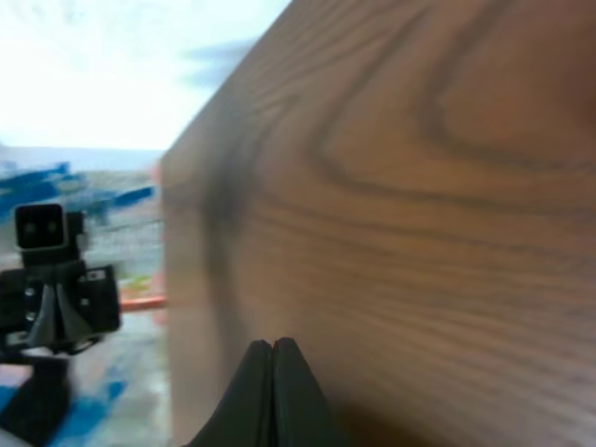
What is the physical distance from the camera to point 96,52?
1.249ft

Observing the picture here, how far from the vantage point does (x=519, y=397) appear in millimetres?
130

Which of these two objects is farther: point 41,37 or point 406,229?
point 41,37

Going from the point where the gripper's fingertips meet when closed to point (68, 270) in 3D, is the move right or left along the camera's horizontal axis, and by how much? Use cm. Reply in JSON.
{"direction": "left", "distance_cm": 18.0}

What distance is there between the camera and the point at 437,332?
6.31 inches

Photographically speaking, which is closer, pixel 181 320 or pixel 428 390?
pixel 428 390

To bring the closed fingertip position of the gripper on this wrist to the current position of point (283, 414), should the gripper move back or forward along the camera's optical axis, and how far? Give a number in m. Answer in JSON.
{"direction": "back", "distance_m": 0.031}

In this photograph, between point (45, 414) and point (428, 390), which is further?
point (45, 414)

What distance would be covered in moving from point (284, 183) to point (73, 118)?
0.541 metres

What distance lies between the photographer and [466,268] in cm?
14.7

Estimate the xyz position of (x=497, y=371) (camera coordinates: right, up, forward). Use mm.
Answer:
(65, -49, 137)

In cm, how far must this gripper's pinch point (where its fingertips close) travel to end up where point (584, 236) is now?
9.1

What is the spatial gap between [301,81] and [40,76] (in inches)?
14.78

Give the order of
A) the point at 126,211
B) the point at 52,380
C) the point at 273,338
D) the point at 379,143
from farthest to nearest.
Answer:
1. the point at 126,211
2. the point at 52,380
3. the point at 273,338
4. the point at 379,143

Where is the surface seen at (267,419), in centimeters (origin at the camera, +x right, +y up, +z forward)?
(-0.5, -3.2, 6.5)

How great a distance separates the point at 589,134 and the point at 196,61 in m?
0.370

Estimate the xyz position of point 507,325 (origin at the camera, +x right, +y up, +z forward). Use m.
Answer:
(0.067, -0.033, 0.134)

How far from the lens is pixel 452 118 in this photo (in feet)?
0.489

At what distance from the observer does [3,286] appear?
1.054 feet

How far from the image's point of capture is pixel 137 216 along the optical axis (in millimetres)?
1087

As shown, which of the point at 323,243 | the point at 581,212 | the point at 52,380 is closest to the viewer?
the point at 581,212

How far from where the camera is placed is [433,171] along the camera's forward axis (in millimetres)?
158

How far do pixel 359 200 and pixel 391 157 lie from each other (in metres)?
0.030

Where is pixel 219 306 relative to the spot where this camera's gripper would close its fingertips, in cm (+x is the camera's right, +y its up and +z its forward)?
(-8.2, -5.9, 35.9)

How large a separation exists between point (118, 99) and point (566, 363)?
0.575m

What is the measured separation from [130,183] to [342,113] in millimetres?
989

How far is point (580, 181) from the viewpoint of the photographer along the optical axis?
11.3 centimetres
